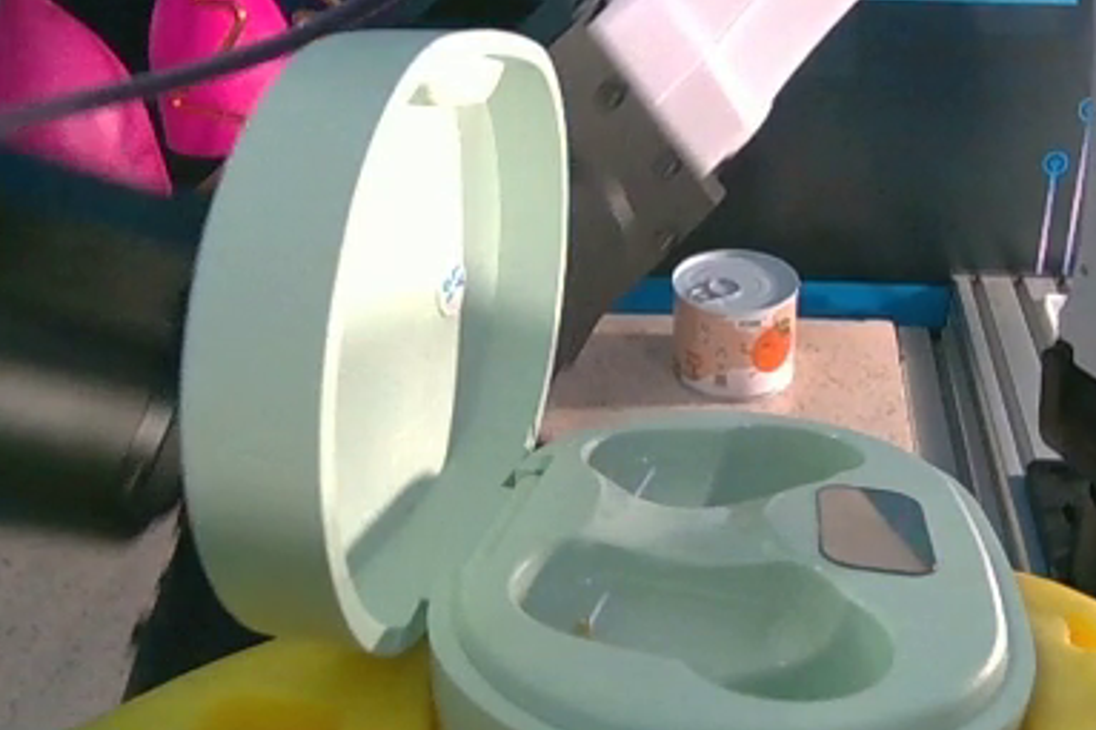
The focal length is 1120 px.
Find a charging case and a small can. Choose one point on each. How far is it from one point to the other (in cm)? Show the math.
Charging case: at (731, 648), depth ≈ 6.8 cm
Small can: at (731, 296), depth ≈ 65.2 cm
Gap in the image plane ≈ 1.0 cm
Depth gap = 65.2 − 6.8 = 58.4 cm
Straight-line distance = √(gap in the image plane² + depth gap²) = √(1.0² + 58.4²) = 58.4 cm
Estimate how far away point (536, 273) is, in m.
0.106
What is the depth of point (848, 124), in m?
0.750
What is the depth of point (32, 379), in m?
0.197
